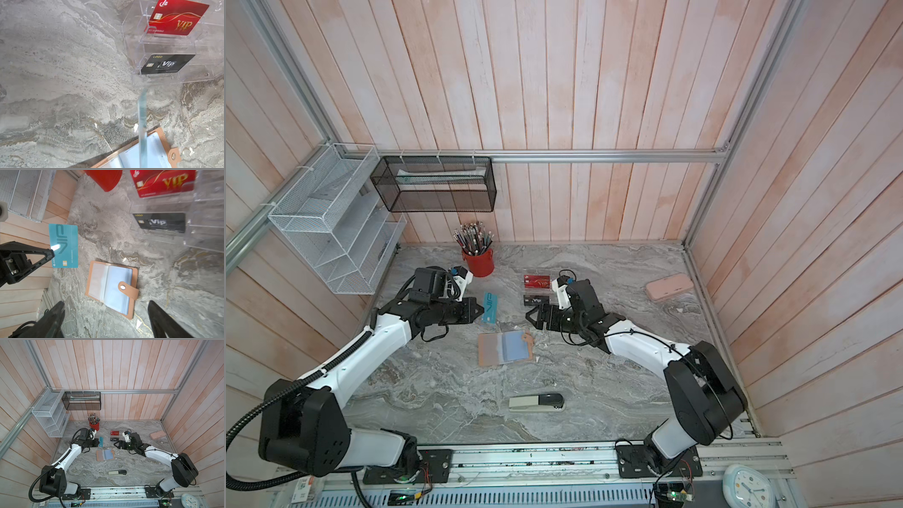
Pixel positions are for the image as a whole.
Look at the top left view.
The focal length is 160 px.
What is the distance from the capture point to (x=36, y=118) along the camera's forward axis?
0.22 meters

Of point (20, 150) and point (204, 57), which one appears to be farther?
point (204, 57)

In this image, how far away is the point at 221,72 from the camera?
33.7cm

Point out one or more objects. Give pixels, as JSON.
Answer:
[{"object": "clear acrylic rack", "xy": [216, 32]}]

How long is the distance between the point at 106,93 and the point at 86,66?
0.150 ft

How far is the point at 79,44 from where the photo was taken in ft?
0.85

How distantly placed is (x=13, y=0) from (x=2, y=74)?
3.67 inches

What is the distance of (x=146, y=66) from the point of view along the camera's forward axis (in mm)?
252

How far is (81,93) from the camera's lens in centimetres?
24.1

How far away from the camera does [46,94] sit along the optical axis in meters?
0.23

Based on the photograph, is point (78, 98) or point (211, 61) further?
point (211, 61)

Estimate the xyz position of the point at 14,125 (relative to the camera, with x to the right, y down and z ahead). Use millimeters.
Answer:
(-110, 47, 210)

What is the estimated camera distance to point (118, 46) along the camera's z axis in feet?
0.91

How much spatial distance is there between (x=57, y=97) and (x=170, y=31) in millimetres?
185

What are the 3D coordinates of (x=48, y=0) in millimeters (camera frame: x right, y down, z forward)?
(-84, -107, 266)

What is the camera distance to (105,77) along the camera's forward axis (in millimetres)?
257

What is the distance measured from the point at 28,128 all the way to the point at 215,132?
31.6 centimetres

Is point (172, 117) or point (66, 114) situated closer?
point (66, 114)
